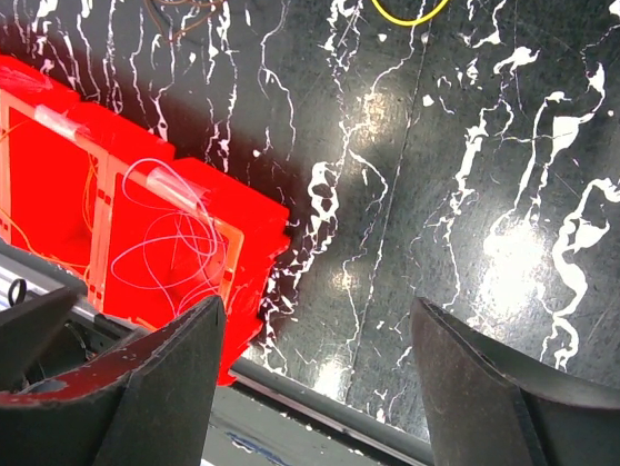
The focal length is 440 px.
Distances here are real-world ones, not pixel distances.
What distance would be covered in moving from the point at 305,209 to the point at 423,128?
108mm

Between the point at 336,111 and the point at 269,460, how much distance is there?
1.142ft

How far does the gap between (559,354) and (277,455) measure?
0.943 feet

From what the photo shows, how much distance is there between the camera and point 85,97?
0.416 m

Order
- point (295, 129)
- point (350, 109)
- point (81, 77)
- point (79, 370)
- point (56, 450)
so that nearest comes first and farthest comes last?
point (56, 450), point (79, 370), point (350, 109), point (295, 129), point (81, 77)

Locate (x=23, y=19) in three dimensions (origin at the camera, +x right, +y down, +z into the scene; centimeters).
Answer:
(-27.3, -20.4, 42.6)

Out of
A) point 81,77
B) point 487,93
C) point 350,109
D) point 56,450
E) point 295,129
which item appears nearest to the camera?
point 56,450

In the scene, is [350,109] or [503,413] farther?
[350,109]

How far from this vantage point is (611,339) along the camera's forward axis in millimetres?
259

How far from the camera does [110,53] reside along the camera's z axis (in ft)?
1.266

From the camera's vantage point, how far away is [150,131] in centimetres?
38.9

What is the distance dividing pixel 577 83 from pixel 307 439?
1.172 feet

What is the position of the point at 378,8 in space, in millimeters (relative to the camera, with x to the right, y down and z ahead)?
(42, -136, 266)

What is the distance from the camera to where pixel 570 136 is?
0.241 m

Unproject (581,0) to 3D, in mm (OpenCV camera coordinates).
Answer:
(140, -120, 223)

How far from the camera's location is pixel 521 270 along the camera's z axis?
273 mm

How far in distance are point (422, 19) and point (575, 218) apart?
0.486ft

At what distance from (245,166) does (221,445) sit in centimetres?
30.9

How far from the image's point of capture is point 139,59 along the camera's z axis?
0.372 metres

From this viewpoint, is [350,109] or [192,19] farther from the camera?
[192,19]

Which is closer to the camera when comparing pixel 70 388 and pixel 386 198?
pixel 70 388

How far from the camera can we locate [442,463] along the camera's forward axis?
0.108m

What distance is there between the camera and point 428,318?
0.123m
